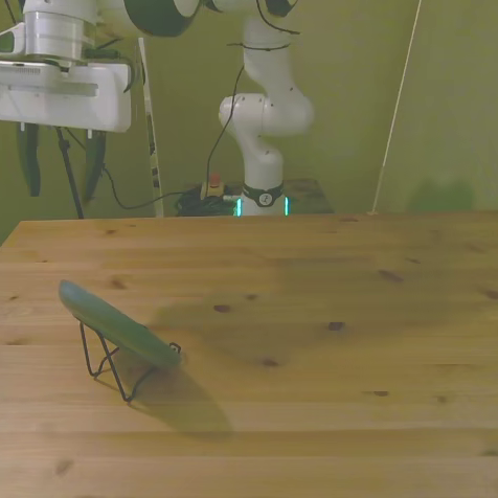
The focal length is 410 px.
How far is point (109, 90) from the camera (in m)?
0.49
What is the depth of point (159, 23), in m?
0.50
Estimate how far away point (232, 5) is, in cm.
83.2
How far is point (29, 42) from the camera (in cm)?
48.3
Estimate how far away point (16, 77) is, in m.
0.53
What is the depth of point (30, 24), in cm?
47.6
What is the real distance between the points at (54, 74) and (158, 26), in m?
0.14
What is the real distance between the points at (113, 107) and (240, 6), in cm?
49.9
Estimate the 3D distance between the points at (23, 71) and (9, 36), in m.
0.04
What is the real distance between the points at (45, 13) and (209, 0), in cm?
49.6
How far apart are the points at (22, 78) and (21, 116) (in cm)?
4.7
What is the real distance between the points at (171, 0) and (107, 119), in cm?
16.0
